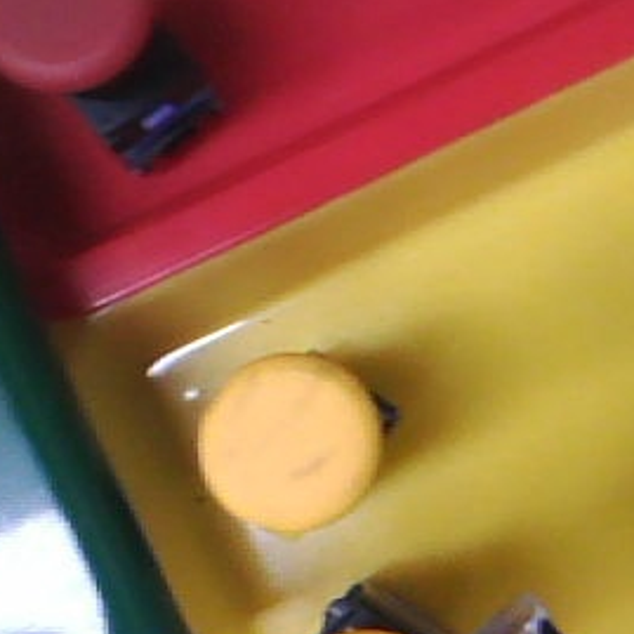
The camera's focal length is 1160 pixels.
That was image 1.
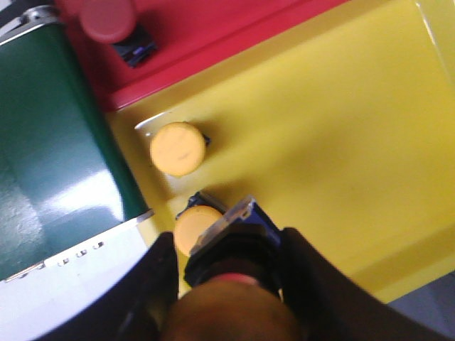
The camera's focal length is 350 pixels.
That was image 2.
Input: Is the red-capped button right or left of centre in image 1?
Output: left
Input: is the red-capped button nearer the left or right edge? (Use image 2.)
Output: left
